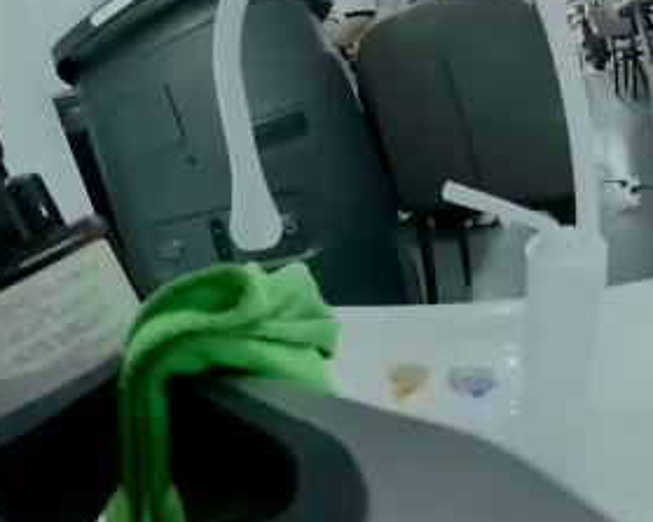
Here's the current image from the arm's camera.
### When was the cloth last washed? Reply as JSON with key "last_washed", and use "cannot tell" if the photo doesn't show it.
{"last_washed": "cannot tell"}

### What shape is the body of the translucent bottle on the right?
It's roughly cylindrical.

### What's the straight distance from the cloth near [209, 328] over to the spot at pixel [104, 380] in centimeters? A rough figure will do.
approx 3 centimeters

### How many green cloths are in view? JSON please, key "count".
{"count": 1}

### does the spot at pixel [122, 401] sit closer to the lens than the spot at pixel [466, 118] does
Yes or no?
Yes.

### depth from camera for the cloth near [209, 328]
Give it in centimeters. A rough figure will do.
Estimated at 9 centimeters.

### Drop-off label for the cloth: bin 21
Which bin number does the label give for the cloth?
The label says bin 21.

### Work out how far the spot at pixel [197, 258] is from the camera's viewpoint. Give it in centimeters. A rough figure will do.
Estimated at 65 centimeters.

